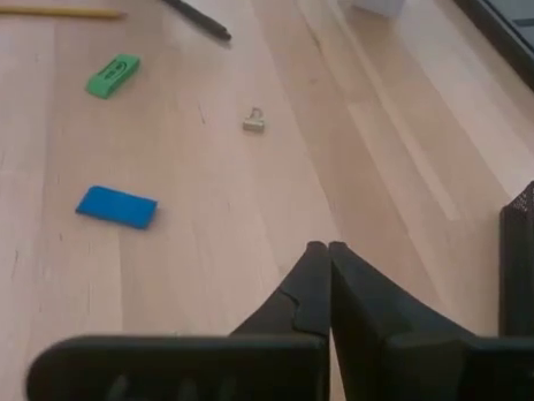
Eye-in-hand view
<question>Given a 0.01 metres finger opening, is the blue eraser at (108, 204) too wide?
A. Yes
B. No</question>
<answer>A.</answer>
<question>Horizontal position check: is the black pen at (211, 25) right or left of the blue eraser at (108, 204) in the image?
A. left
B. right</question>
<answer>B.</answer>
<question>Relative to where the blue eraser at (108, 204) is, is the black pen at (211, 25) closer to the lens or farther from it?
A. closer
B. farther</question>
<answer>B.</answer>
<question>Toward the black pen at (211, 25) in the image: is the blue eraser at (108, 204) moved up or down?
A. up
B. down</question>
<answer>A.</answer>
